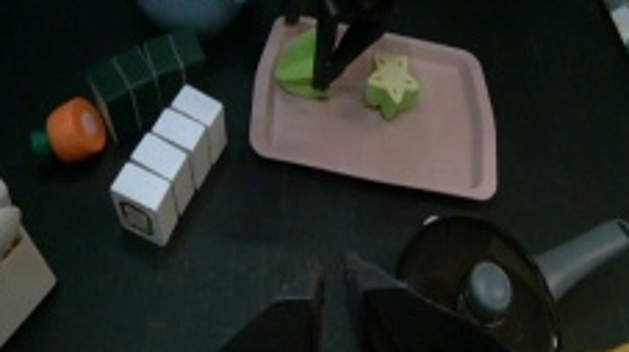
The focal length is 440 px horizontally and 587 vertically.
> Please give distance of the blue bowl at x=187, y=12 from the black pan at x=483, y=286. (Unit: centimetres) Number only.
28.6
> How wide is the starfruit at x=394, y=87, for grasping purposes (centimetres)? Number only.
4.2
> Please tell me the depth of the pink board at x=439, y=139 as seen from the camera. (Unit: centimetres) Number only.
38.2
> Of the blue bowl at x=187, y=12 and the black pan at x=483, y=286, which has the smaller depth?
black pan
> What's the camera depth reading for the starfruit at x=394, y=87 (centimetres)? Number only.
36.3
